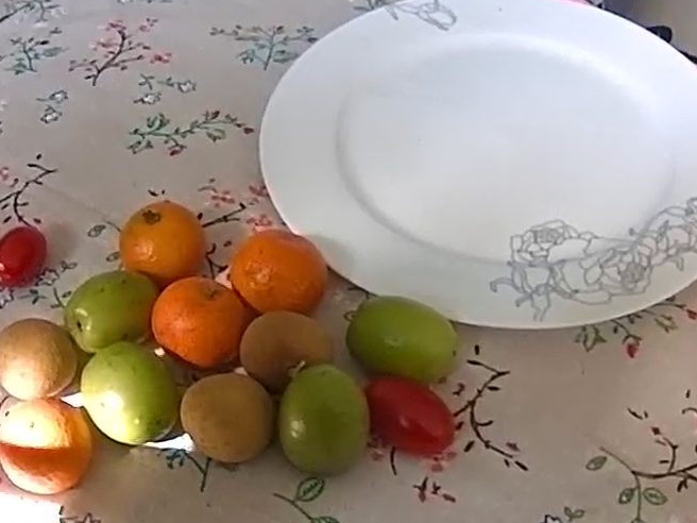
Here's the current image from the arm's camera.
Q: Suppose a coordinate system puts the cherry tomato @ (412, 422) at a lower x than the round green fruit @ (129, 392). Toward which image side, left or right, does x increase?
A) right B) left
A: B
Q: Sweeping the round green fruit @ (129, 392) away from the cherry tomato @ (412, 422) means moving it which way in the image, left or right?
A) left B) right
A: A
